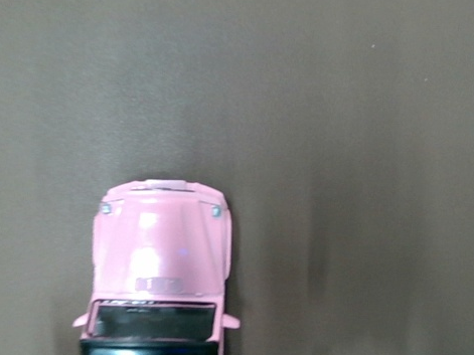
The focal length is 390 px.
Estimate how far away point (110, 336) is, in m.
0.126
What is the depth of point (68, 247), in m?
0.166
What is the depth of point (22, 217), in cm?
16.5
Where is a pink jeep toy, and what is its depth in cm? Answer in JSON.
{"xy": [155, 321], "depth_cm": 12.9}
